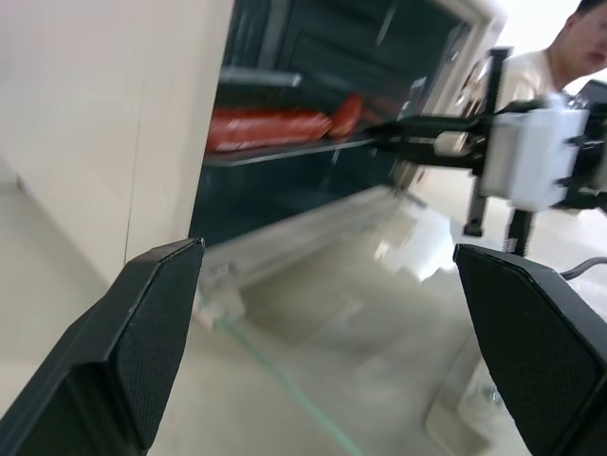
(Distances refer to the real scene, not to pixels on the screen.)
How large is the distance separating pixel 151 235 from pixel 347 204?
0.200m

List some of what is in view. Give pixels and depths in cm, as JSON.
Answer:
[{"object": "sausages", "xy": [270, 126], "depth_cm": 20.9}, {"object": "person", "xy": [579, 48], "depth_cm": 87.2}]

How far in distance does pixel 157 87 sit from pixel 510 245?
0.658 feet

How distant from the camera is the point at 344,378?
202mm

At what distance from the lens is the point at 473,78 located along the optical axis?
0.308m

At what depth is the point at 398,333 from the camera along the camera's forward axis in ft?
0.792

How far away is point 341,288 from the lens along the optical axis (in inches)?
10.30

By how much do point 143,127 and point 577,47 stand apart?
43.50 inches

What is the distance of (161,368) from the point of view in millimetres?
71

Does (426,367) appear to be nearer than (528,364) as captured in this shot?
No

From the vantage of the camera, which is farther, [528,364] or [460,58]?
[460,58]

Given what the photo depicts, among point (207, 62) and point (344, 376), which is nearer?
point (207, 62)

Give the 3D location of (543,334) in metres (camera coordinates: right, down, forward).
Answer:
(0.044, 0.019, 0.066)

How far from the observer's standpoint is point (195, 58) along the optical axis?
11.2 centimetres

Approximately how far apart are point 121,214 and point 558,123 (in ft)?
0.641

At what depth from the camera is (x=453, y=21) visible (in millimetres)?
298

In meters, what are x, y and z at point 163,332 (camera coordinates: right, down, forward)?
(-0.027, 0.020, 0.073)

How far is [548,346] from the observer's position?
65 millimetres
